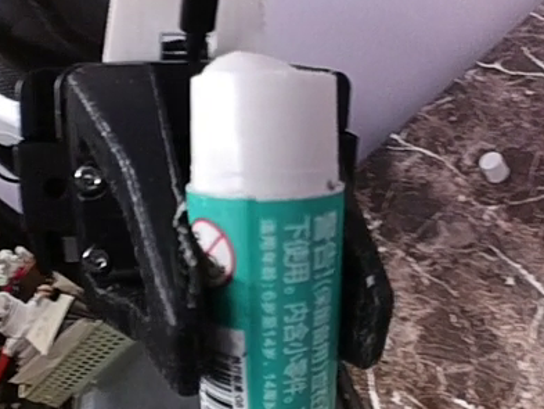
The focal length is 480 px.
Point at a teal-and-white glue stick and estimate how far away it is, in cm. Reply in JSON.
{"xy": [265, 185], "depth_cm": 6.0}
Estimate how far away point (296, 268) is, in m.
0.06
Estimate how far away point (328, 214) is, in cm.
6.4
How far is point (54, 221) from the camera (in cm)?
12.8
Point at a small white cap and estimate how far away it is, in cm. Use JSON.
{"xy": [492, 164], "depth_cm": 43.9}
